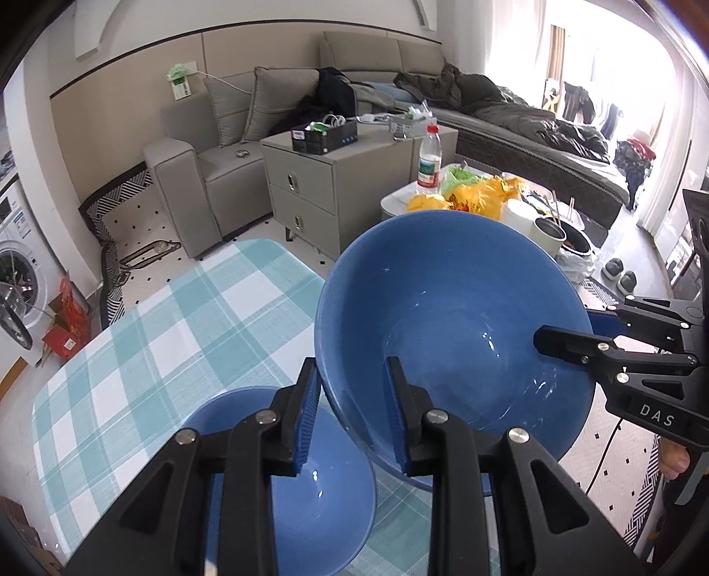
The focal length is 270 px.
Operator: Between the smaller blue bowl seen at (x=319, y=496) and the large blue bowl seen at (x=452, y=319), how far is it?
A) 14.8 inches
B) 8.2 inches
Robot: B) 8.2 inches
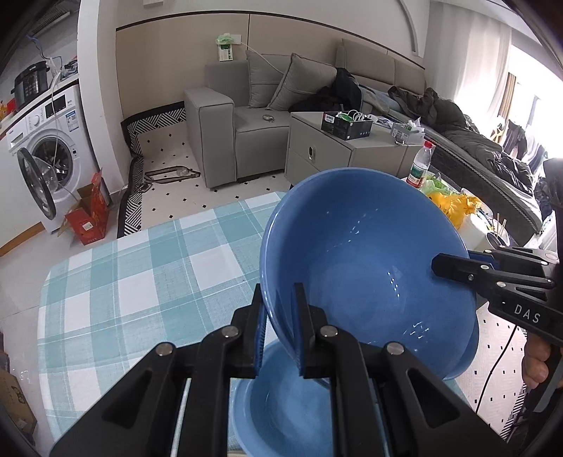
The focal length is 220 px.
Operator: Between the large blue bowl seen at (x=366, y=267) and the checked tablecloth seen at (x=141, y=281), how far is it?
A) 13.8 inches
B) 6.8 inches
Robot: A) 13.8 inches
